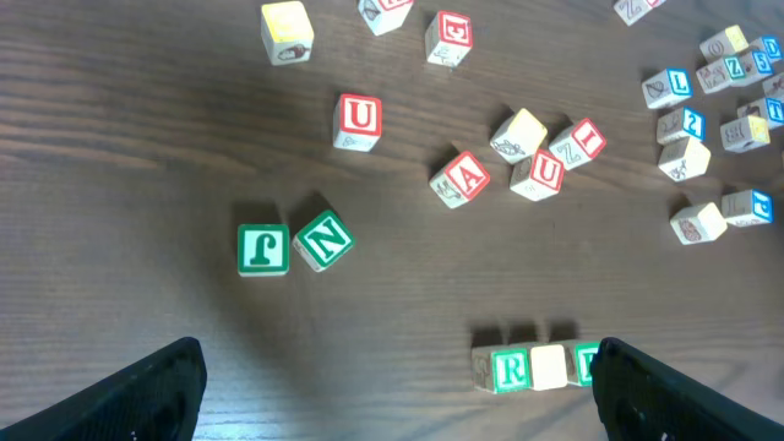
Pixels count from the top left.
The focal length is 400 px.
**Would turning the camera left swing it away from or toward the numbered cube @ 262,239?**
Toward

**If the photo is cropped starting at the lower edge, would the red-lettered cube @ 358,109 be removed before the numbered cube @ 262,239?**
No

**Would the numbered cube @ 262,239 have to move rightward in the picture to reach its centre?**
Yes

